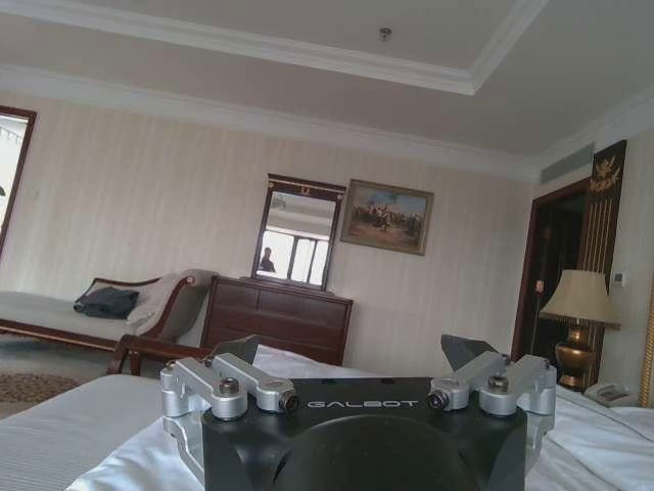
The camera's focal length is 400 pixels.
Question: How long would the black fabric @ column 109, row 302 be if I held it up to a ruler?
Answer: 0.45 m.

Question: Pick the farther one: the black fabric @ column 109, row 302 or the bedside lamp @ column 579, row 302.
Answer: The black fabric.

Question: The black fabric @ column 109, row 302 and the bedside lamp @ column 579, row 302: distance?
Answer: 3.31 m.

